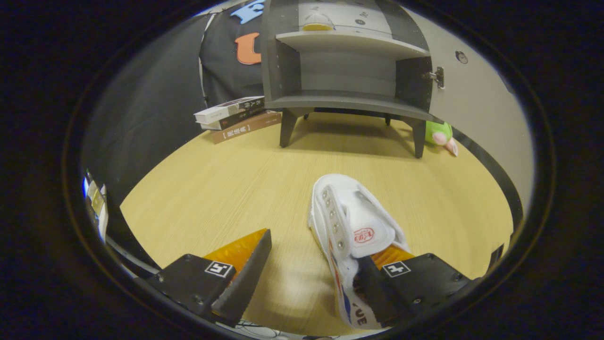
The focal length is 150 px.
### How far are the point at (290,196) and the open shoe cabinet at (346,102) from each other? Use metres. Round it. Use a full sentence.
From the point at (290,196) to the open shoe cabinet at (346,102) it is 0.22 m.

### As seen in the photo, which lies farther from the camera: the point at (388,268) or the open shoe cabinet at (346,102)? Use a full sentence.
Of the point at (388,268) and the open shoe cabinet at (346,102), the one with the larger depth is the open shoe cabinet at (346,102).

### From the camera's point of view, which is nearer: the point at (243,128) or the point at (426,222)? Use a full sentence.
Looking at the point at (243,128) and the point at (426,222), the camera sits closer to the point at (426,222).

### Tell me: the point at (196,132) or the point at (386,192), which is nearer the camera? Use a full sentence.
Checking the point at (196,132) against the point at (386,192), the one with less depth is the point at (386,192).

### Give me the range from the camera to the point at (290,196). Use metres. Round it. Tell me briefly.
The depth of the point at (290,196) is 0.23 m.

### Could you estimate how far the point at (387,190) is from the camera? Use metres. Round it. Use a full sentence.
The point at (387,190) lies at roughly 0.23 m from the camera.

### Calculate the distance from the point at (386,192) to the point at (387,190). Use metres. Round it. Use a full sentence.
The 3D distance between the point at (386,192) and the point at (387,190) comes to 0.01 m.

